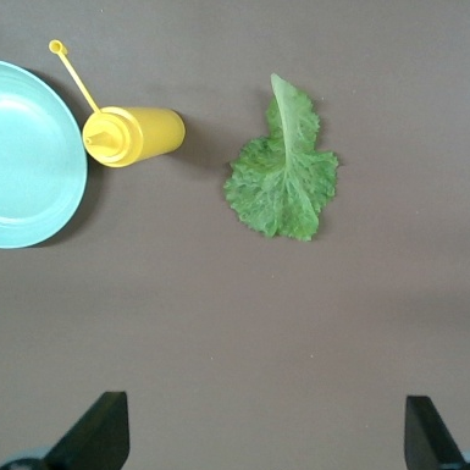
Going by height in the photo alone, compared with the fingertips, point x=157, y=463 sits lower.
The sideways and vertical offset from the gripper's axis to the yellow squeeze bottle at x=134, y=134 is 11.9 centimeters left and 11.3 centimeters up.
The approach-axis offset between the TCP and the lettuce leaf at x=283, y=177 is 34.7 centimeters.
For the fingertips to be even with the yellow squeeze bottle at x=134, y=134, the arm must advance 22.4 centimeters.
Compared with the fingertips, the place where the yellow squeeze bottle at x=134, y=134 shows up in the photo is higher.
